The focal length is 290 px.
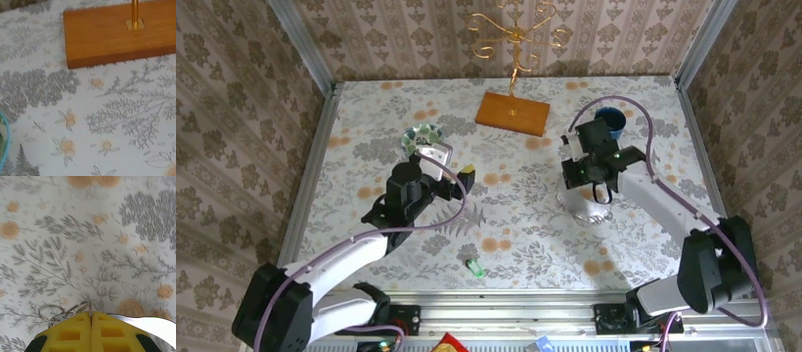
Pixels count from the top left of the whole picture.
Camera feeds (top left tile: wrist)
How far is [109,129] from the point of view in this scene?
0.322 m

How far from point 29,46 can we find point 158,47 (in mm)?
190

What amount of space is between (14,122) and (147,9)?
0.259 m

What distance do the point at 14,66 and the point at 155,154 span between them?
0.230 metres

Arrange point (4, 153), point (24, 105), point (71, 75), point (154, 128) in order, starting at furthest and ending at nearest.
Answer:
point (71, 75) → point (24, 105) → point (154, 128) → point (4, 153)

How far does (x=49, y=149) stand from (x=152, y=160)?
108mm

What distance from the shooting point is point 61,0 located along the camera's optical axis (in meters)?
0.522

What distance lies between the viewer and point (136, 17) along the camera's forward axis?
1.340ft

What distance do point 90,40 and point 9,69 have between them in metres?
0.117

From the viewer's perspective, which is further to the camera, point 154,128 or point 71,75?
point 71,75

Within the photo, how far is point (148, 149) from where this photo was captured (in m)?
0.298

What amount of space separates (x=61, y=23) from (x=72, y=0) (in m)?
0.072

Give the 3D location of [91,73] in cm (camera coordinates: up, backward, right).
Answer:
(2.0, -38.5, 0.6)

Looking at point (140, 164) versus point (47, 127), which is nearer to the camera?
point (140, 164)

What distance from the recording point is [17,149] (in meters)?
0.321

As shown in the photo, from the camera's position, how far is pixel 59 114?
0.345 m

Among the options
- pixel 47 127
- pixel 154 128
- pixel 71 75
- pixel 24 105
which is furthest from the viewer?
pixel 71 75

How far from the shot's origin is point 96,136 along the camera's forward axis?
318 millimetres

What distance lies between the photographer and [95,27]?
42.3 cm

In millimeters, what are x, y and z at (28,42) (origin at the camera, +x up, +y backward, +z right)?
(69, -446, -89)

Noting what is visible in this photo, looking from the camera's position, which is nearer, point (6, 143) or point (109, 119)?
point (6, 143)

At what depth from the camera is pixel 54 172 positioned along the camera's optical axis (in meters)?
0.297

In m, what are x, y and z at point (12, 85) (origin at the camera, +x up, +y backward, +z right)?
(0.004, -0.387, -0.096)
